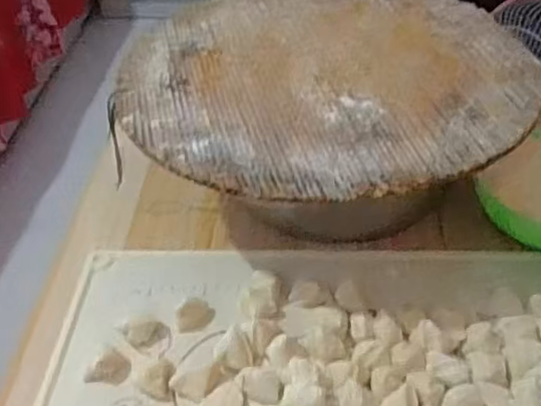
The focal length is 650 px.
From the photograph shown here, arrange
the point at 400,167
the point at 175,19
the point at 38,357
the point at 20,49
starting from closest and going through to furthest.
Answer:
the point at 400,167, the point at 38,357, the point at 175,19, the point at 20,49

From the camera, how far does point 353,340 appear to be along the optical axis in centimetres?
50.4

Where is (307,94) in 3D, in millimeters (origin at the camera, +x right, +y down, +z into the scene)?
(31, -90, 542)

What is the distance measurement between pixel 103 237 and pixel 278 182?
0.225 meters

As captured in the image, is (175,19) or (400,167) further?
(175,19)

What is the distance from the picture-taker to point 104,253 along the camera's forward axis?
1.956ft

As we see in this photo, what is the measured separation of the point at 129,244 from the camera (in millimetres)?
608

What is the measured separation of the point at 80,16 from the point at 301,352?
186.2cm

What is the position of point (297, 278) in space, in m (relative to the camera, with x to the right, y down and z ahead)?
(0.023, 0.064, 0.559)

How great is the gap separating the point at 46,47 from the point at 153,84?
1.268m

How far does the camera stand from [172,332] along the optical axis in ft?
1.725

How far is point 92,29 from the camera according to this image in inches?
83.86

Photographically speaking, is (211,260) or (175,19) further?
(175,19)

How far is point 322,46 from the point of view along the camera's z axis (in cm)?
60.0

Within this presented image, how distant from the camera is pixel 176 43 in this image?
628mm

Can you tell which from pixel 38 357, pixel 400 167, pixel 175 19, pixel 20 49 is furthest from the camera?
pixel 20 49

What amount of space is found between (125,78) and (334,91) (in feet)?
0.611

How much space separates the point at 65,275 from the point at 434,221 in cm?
33.4

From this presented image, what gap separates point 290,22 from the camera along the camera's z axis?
641 mm

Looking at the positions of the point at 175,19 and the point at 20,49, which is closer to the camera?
the point at 175,19

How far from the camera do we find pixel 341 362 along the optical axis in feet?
1.580

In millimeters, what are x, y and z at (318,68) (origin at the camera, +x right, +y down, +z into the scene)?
(42, -117, 571)

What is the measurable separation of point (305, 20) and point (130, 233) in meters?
0.267
